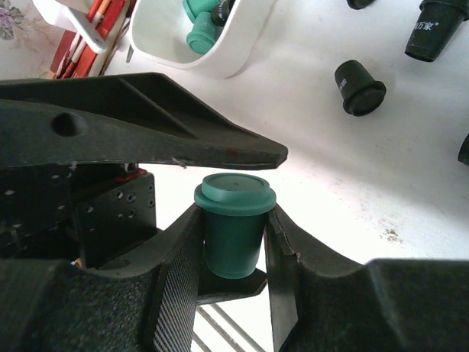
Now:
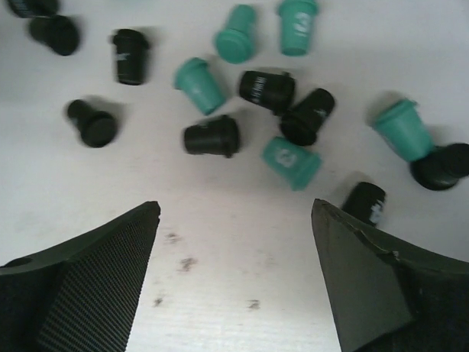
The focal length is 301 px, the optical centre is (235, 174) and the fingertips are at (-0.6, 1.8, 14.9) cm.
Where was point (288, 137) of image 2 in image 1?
out of view
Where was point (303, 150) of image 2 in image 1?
out of view
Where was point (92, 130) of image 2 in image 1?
[359, 97]
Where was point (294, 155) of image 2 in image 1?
out of view
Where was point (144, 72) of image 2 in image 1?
[443, 48]
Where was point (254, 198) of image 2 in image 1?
out of view
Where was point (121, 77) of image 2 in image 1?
[410, 48]
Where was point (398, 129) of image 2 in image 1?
out of view
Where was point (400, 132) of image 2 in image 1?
out of view
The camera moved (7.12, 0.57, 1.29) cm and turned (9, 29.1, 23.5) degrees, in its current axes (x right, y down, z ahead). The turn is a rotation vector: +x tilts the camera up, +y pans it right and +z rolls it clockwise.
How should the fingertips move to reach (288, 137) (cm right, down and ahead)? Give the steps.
Same point in image 1: out of view, so can't triangulate
Depth ≈ 25.5 cm
Right of the camera = (x - centre x) × depth / focal length = (288 - 235) × 25.5 / 301 = 4.5 cm
Down from the camera = (y - centre y) × depth / focal length = (137 - 174) × 25.5 / 301 = -3.1 cm
From the fingertips = (right, down, depth) - fingertips = (4.5, -3.1, 25.5) - (-0.6, 1.8, 14.9) = (5.1, -4.9, 10.6) cm
Would the fingertips close on that exact spot? no
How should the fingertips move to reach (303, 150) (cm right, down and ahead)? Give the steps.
Same point in image 1: out of view, so can't triangulate
Depth ≈ 23.6 cm
Right of the camera = (x - centre x) × depth / focal length = (303 - 235) × 23.6 / 301 = 5.3 cm
Down from the camera = (y - centre y) × depth / focal length = (150 - 174) × 23.6 / 301 = -1.9 cm
From the fingertips = (right, down, depth) - fingertips = (5.3, -1.9, 23.6) - (-0.6, 1.8, 14.9) = (5.9, -3.7, 8.7) cm
Would the fingertips close on that exact spot? no
